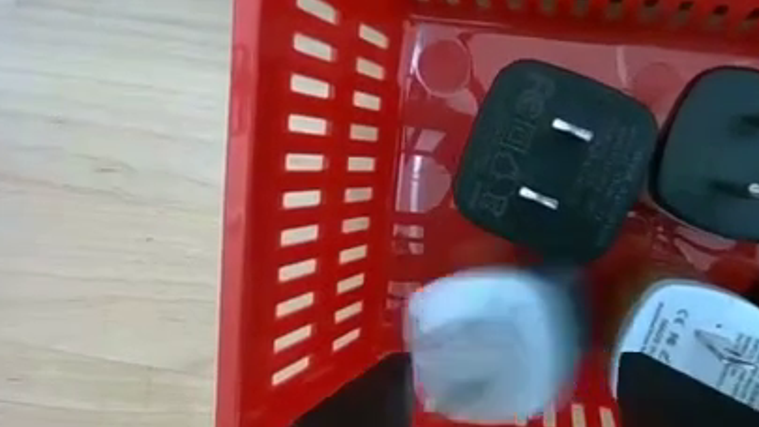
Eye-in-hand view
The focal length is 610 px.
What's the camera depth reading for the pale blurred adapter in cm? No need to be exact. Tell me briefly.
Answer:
Roughly 11 centimeters from the viewpoint.
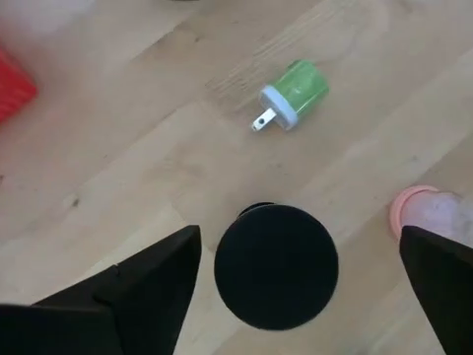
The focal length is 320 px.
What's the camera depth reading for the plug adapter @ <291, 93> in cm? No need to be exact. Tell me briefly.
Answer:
Roughly 19 centimeters from the viewpoint.
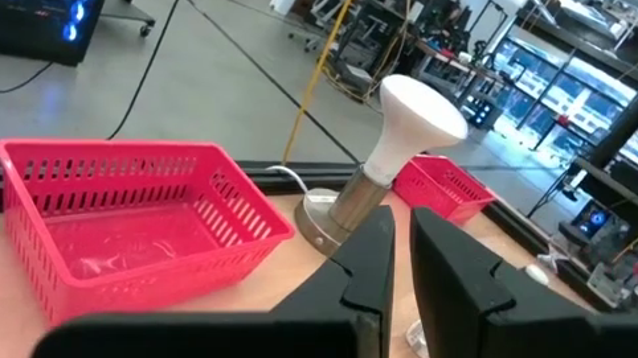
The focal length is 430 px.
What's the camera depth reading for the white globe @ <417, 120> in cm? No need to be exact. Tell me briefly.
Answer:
Roughly 36 centimeters from the viewpoint.
